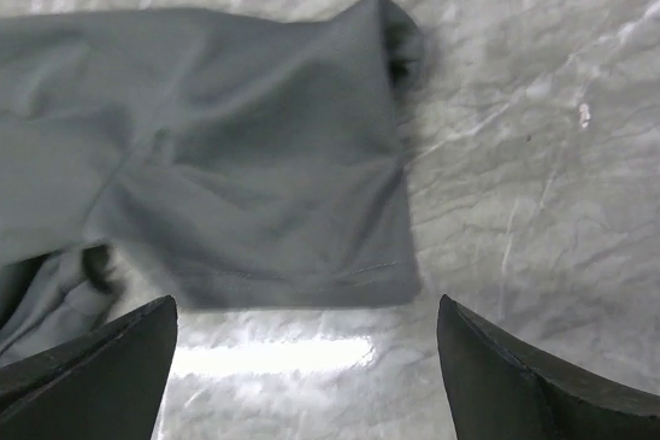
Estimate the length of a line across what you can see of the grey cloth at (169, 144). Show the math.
Actual size ≈ 14.2 cm
Edges: (160, 10), (180, 304)
Apparent size = √((180 - 160)² + (304 - 10)²) = 295 px
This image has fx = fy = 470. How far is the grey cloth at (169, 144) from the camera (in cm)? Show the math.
Distance = focal length · actual size / apparent size = 470 · 14.2 / 295 = 22.6 cm
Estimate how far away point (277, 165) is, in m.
0.218
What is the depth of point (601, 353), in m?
0.188
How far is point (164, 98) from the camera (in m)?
0.229
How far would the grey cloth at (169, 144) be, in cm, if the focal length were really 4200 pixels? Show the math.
Distance = focal length · actual size / apparent size = 4200 · 14.2 / 295 = 202.2 cm
